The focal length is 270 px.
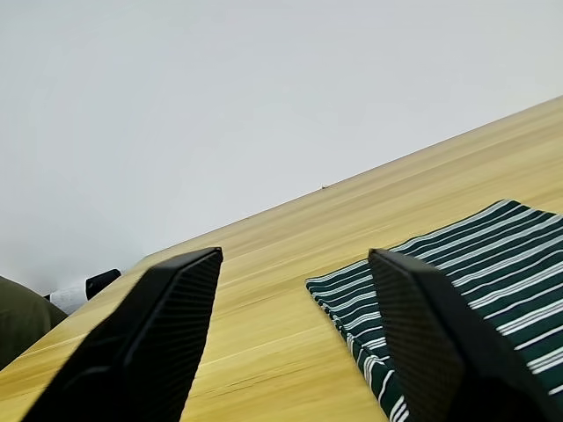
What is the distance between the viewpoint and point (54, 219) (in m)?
0.829

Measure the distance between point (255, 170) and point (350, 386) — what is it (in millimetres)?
653

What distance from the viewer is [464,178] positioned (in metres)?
0.498

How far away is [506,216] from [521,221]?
0.022 m

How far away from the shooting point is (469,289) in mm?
251

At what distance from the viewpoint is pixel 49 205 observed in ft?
2.669

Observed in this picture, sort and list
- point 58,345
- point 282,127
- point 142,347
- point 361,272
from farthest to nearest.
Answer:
1. point 282,127
2. point 58,345
3. point 361,272
4. point 142,347

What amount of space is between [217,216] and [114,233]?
334 millimetres

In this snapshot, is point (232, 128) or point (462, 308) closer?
point (462, 308)

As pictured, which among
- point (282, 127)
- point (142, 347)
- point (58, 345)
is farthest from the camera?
point (282, 127)

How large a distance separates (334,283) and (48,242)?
3.186ft

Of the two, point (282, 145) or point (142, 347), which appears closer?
point (142, 347)

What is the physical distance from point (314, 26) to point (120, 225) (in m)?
0.784

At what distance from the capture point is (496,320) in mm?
212

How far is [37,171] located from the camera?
0.780 m

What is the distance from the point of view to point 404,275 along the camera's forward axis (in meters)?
0.072

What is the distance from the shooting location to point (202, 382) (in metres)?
0.273

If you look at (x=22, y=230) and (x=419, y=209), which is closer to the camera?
(x=419, y=209)

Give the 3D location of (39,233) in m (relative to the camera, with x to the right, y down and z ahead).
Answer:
(-0.785, 0.017, 0.845)

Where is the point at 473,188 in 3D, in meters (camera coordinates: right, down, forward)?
(0.314, -0.066, 0.447)

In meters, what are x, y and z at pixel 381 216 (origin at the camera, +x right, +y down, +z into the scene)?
(0.172, -0.020, 0.479)

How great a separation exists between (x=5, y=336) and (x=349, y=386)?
2.506ft

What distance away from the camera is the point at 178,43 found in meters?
0.673
